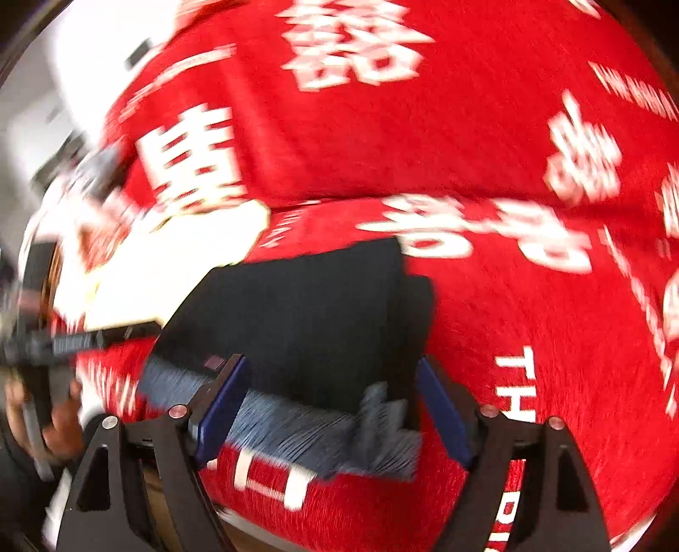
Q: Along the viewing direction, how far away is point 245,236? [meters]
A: 0.487 m.
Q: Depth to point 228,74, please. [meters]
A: 0.399 m.
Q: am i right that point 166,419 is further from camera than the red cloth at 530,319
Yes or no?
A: No.
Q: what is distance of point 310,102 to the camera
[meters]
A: 0.384 m.
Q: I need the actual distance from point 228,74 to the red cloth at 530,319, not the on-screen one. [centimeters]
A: 68.9 cm.
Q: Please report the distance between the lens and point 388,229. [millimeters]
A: 380 mm.
